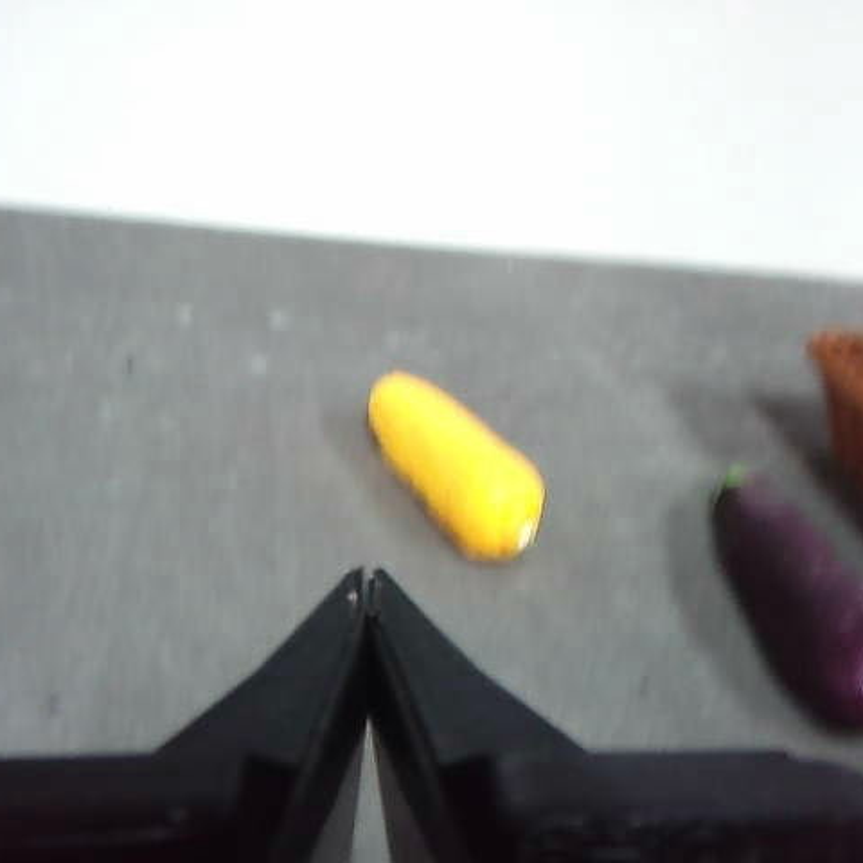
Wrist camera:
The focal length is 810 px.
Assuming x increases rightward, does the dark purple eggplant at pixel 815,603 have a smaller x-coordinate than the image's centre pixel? No
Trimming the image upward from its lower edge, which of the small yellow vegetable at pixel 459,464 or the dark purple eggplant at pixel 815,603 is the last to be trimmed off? The small yellow vegetable
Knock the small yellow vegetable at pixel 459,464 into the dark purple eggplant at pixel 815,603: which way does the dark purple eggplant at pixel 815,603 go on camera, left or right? Right
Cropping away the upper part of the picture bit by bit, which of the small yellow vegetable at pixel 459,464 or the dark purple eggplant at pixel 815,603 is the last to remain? The dark purple eggplant
